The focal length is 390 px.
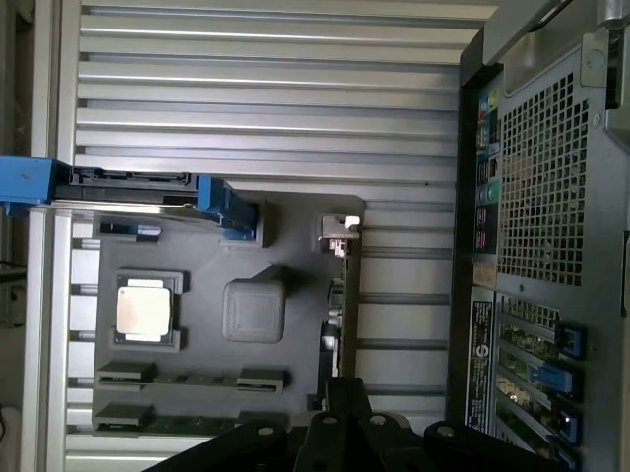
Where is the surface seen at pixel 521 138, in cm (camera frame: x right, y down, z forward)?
(13.3, -6.6, 24.7)

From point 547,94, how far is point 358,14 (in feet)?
0.600

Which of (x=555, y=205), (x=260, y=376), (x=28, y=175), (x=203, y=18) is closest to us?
(x=28, y=175)

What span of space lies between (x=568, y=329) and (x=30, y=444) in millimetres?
413

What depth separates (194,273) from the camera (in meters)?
0.324

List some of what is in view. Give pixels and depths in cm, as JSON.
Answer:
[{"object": "gpu", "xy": [336, 314], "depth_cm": 25.7}]

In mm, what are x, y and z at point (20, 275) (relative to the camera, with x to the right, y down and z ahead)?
(-260, 31, 339)

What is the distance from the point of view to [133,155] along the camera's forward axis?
1.087 ft

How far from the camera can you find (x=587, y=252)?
0.183 m

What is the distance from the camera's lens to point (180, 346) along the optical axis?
0.315 m

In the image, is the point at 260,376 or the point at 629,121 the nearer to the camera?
the point at 629,121

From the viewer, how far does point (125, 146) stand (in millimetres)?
331

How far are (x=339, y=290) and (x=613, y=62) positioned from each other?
0.187 metres

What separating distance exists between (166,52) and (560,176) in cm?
31.5

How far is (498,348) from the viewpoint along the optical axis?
30.7 cm

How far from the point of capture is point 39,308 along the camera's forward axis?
0.327 m

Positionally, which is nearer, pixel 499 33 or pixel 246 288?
pixel 246 288

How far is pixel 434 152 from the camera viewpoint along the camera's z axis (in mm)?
334
